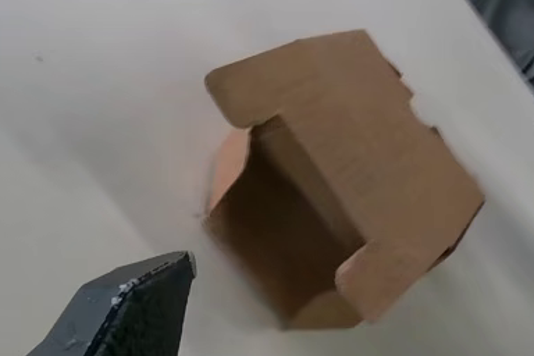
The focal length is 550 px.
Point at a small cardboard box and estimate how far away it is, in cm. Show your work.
Position in the image: (340, 199)
Edges: (239, 62), (404, 293)
Size in the image = sqrt((404 - 239)^2 + (293 - 62)^2) = 284 px
True size ≈ 10.3 cm
Depth = focal length * true size / size in the image = 550 * 10.3 / 284 = 19.9 cm
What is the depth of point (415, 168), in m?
0.24
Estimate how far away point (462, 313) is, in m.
0.32
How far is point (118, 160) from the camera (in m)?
0.21
